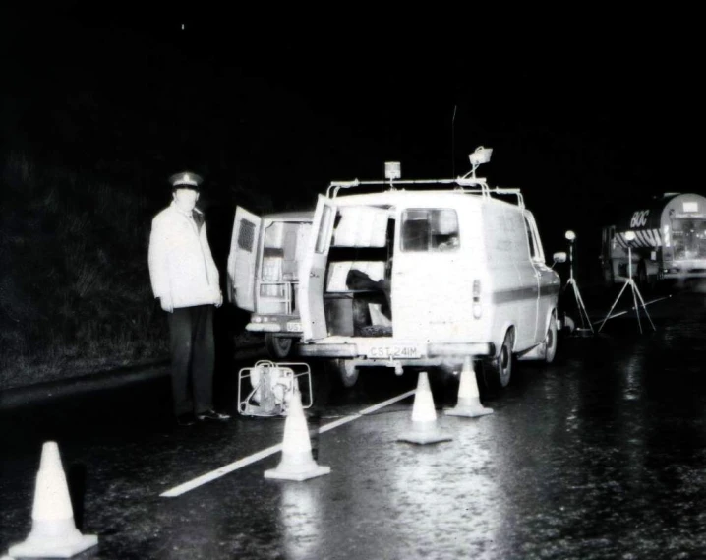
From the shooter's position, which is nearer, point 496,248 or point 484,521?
point 484,521

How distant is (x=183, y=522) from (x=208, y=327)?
3.67 metres

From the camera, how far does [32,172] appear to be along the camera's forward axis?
1947cm

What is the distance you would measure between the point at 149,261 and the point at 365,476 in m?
3.32

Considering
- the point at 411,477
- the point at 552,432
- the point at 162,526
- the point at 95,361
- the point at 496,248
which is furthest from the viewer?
the point at 95,361

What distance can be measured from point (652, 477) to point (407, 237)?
4317 mm

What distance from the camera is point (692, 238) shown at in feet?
116

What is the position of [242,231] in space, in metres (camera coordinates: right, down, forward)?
(-1.39, -0.60, 13.52)

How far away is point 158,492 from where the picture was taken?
6871 millimetres

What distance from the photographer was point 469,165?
5350 cm

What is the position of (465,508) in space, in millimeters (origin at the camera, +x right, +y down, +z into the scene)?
(659, 1335, 6316)

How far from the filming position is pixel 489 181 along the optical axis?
173ft

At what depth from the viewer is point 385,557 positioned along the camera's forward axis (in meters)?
5.30

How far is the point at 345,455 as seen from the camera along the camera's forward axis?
7.98 m

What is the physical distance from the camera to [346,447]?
830 cm

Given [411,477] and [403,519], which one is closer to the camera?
[403,519]

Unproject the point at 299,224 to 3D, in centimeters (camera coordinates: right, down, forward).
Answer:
(-72, -74, 1452)

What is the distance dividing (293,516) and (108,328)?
9.90 meters

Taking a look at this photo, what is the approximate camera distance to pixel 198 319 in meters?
9.55

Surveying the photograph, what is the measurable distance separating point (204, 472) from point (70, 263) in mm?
10315

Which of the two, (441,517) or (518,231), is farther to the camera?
(518,231)

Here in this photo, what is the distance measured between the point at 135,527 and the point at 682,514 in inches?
121

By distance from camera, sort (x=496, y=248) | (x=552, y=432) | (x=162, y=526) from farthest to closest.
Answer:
(x=496, y=248), (x=552, y=432), (x=162, y=526)
